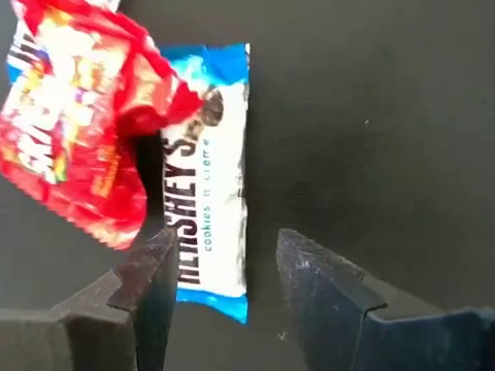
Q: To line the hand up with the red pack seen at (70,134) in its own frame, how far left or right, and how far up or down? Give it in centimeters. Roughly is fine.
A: The sideways and vertical offset from the gripper's axis to the red pack seen at (70,134) is 5 centimeters to the left and 4 centimeters up.
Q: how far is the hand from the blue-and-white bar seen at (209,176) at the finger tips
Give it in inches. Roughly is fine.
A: Close to 1 inch.
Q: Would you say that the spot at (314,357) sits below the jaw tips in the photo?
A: Yes.
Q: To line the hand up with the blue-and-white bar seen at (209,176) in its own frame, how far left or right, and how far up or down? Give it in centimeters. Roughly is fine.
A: Go 1 centimeter to the left and 2 centimeters up.
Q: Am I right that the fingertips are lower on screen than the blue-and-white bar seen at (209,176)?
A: Yes.
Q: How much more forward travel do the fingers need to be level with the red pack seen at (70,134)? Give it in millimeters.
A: That'd be 8 millimeters.
